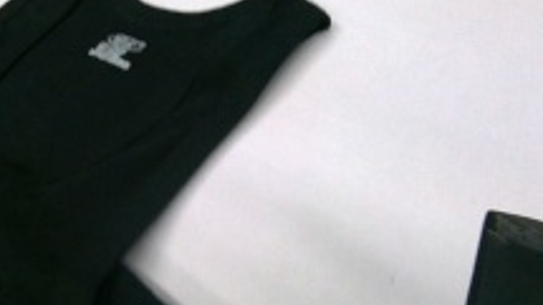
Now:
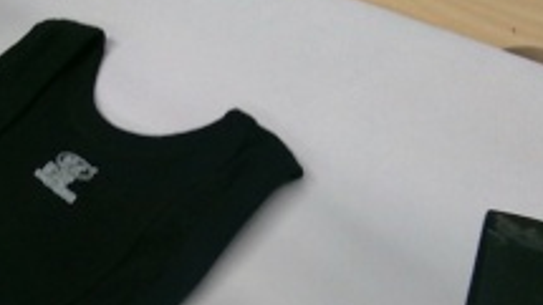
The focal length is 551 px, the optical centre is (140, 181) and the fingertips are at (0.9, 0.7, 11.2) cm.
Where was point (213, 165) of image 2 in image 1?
[249, 27]
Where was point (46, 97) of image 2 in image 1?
out of view
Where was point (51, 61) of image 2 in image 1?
out of view
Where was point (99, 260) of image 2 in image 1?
[159, 105]
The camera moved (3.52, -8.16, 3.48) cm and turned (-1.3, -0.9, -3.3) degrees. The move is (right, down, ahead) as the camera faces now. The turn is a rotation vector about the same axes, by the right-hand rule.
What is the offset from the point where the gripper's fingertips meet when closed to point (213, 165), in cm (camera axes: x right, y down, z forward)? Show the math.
In image 1: (249, 27)
Lens distortion: small
Without the rotation = (249, 27) rotated by (1.3, 0.9, 3.3) degrees = (268, 20)
Parallax in y = 20 − 165 = -145 px
Pixels from centre = 20 − 181 = -161 px
Depth = (focal length × move down − pixels from centre × move ahead) ÷ parallax = (551 × (-8.16) − (-161) × 3.48) ÷ (-145) = (-4496.16 − (-560.28)) ÷ (-145) = -3935.88 ÷ (-145) = 27.1 cm
Right of the camera = (x − centre x) × depth ÷ focal length = (213 − 140) × 27.1 ÷ 551 = 3.6 cm
Down from the camera = (y − centre y) × depth ÷ focal length = (165 − 181) × 27.1 ÷ 551 = -0.8 cm
From the fingertips = (right, down, depth) − fingertips = (3.6, -0.8, 27.1) − (0.9, 0.7, 11.2) = (2.7, -1.5, 15.9) cm
Would the fingertips close on that exact spot? no
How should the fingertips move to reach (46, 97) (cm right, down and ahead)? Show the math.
In image 1: out of view, so can't triangulate
Depth by eye ≈ 32.0 cm
Right of the camera = (x − centre x) × depth ÷ focal length = (46 − 140) × 32.0 ÷ 551 = -5.5 cm
Down from the camera = (y − centre y) × depth ÷ focal length = (97 − 181) × 32.0 ÷ 551 = -4.9 cm
From the fingertips = (right, down, depth) − fingertips = (-5.5, -4.9, 32.0) − (0.9, 0.7, 11.2) = (-6.4, -5.6, 20.8) cm
Would the fingertips close on that exact spot? no
